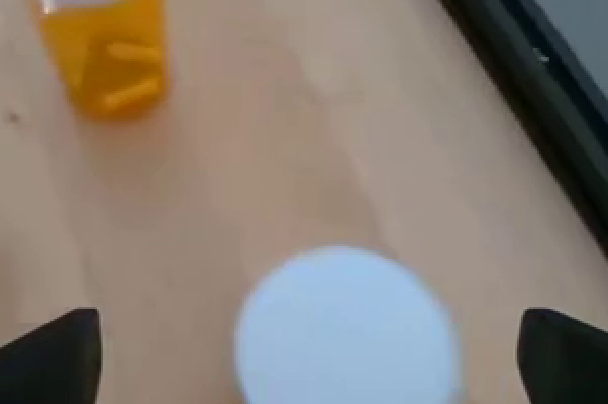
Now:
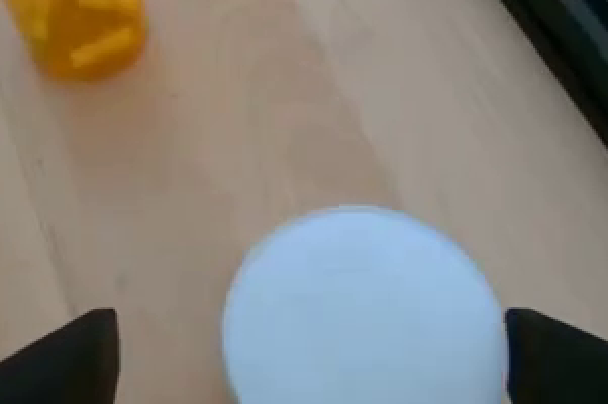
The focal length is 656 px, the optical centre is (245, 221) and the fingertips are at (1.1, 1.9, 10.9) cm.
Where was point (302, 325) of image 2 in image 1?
[299, 341]
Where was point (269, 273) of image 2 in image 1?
[275, 300]
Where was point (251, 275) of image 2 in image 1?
[260, 302]
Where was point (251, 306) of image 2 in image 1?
[262, 327]
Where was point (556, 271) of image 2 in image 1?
[511, 293]
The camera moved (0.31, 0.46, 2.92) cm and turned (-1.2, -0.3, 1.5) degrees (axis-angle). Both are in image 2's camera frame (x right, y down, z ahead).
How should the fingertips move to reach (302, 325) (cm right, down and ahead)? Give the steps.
Same point in image 1: (299, 341)
Lens distortion: small
Without the rotation = (299, 341) rotated by (1.2, 0.3, -1.5) degrees = (305, 325)
Shift in x = 305 - 302 = 3 px, too small to triangulate
Depth by eye ≈ 10.1 cm
Right of the camera = (x - centre x) × depth / focal length = (302 - 245) × 10.1 / 656 = 0.9 cm
Down from the camera = (y - centre y) × depth / focal length = (325 - 221) × 10.1 / 656 = 1.6 cm
From the fingertips = (right, down, depth) - fingertips = (0.9, 1.6, 10.1) - (1.1, 1.9, 10.9) = (-0.2, -0.3, -0.8) cm
Would closing now pinch that exact spot? yes
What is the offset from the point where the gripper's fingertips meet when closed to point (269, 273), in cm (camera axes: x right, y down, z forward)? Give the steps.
Same point in image 1: (275, 300)
Lens distortion: small
Without the rotation = (275, 300) rotated by (1.2, 0.3, -1.5) degrees = (280, 285)
Shift in y = 285 - 273 = 12 px
Pixels from centre = 285 - 221 = 64 px
Depth = (focal length × move down - pixels from centre × move ahead) / shift = (656 × 0.46 - 64 × 2.92) / 12 = (301.76 - 186.88) / 12 = 114.88 / 12 = 9.6 cm
Right of the camera = (x - centre x) × depth / focal length = (269 - 245) × 9.6 / 656 = 0.4 cm
Down from the camera = (y - centre y) × depth / focal length = (273 - 221) × 9.6 / 656 = 0.8 cm
From the fingertips = (right, down, depth) - fingertips = (0.4, 0.8, 9.6) - (1.1, 1.9, 10.9) = (-0.7, -1.1, -1.3) cm
Would closing now pinch that exact spot? maybe
